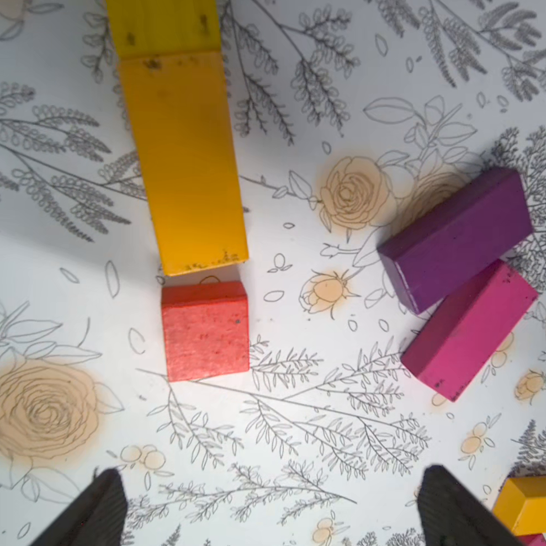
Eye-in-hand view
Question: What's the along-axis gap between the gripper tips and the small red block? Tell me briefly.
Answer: 4.6 cm in the pointing direction.

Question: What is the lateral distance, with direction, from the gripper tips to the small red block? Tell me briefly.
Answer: 2.2 cm left to line up with the small red block.

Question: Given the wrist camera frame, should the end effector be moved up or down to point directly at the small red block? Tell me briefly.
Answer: Go up to aim at the small red block.

